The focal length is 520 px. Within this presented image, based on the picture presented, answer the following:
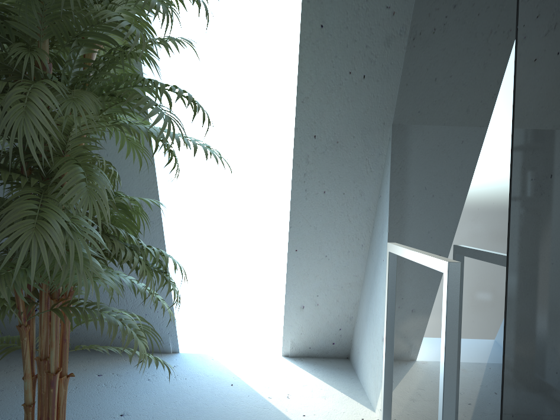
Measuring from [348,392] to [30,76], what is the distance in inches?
85.5

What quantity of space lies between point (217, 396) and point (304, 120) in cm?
144

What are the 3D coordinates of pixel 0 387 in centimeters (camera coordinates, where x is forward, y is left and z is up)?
(266, 143, -91)

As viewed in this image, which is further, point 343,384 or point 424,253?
point 343,384

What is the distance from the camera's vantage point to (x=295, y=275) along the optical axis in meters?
2.96

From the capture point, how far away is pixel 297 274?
2958 millimetres

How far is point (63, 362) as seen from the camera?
154 cm

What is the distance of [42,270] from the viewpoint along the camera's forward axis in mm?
1317

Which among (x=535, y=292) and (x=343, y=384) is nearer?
(x=535, y=292)

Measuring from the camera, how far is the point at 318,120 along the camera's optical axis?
7.81 ft

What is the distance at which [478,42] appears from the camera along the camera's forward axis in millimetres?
1382

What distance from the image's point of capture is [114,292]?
10.1 ft

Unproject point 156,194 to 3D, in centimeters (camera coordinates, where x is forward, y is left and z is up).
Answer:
(264, 62, 8)

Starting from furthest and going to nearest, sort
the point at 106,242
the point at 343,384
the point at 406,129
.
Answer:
1. the point at 343,384
2. the point at 406,129
3. the point at 106,242

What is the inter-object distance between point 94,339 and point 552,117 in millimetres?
2866

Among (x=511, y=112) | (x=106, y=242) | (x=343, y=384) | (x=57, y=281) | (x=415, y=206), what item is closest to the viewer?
(x=511, y=112)

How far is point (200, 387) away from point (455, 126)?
1.95 m

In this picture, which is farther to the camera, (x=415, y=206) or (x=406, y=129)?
(x=406, y=129)

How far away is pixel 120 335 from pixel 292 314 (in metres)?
1.10

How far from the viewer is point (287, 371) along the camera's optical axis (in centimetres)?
309

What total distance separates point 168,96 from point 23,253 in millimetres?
601

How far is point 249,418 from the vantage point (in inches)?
94.1

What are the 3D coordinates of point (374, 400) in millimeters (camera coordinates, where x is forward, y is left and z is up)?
(2545, -460, -928)
